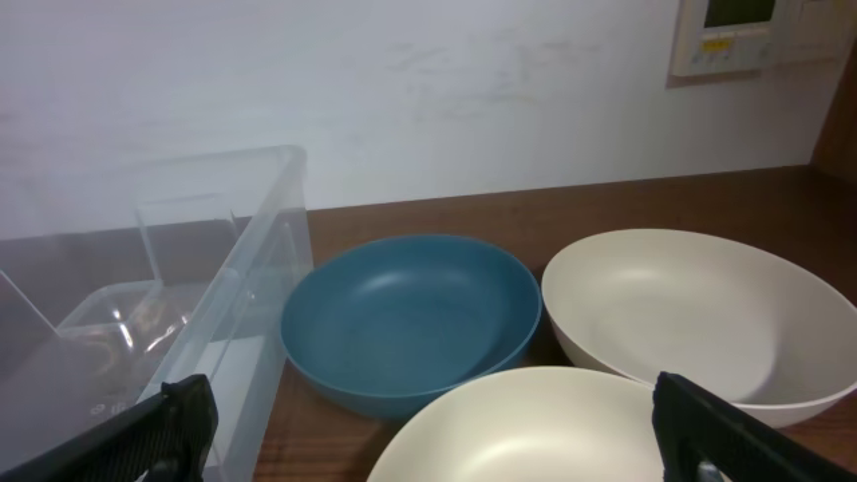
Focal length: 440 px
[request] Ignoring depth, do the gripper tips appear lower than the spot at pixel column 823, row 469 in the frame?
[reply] No.
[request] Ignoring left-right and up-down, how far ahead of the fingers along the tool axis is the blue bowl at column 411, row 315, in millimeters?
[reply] 257mm in the pointing direction.
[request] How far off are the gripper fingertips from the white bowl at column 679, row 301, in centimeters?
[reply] 36.1cm from the fingertips.
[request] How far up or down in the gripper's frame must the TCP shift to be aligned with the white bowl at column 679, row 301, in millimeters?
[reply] Shift 135mm down.
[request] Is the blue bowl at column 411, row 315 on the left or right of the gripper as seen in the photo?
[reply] left
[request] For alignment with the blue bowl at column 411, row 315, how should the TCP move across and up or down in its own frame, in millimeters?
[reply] The gripper should go 13mm left and 154mm down.
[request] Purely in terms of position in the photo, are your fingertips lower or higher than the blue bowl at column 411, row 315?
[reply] The fingertips are lower in the photo.
